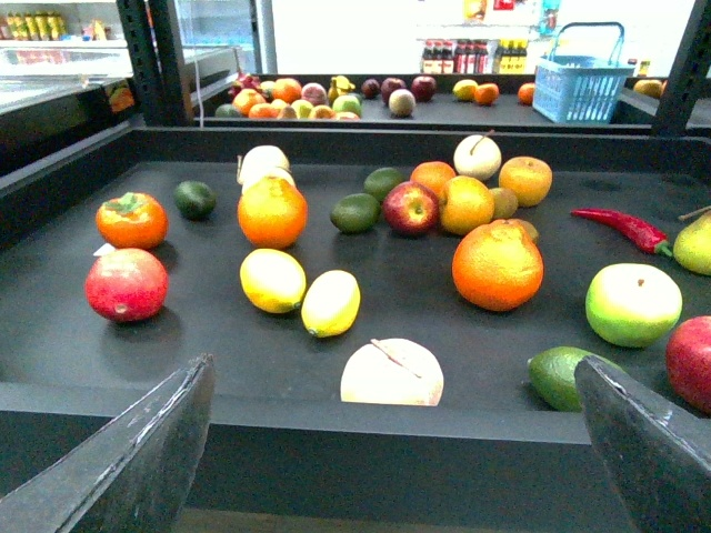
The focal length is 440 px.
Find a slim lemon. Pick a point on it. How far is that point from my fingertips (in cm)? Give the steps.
Where the fingertips would meet: pixel (390, 371), depth ≈ 10.0 cm
Slim lemon: pixel (331, 303), depth ≈ 45.4 cm
Ahead = object depth - fingertip depth = 45.4 - 10.0 = 35.4 cm
Right of the fingertips ≈ -3.3 cm
Down from the fingertips ≈ 1.0 cm
Total distance = √(ahead² + right² + down²) = √(35.4² + (-3.3)² + 1.0²) = 35.6 cm
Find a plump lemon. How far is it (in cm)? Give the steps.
Pixel: (272, 281)
Opposite edges: (240, 281), (307, 281)
Apparent size = 307 - 240 = 67 px
True size ≈ 7.5 cm
Distance = focal length · true size / apparent size = 440 · 7.5 / 67 = 49.3 cm
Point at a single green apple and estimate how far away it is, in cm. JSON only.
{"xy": [633, 303], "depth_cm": 42.1}
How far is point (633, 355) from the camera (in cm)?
43.2
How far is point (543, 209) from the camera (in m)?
0.76
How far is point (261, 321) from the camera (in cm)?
49.3
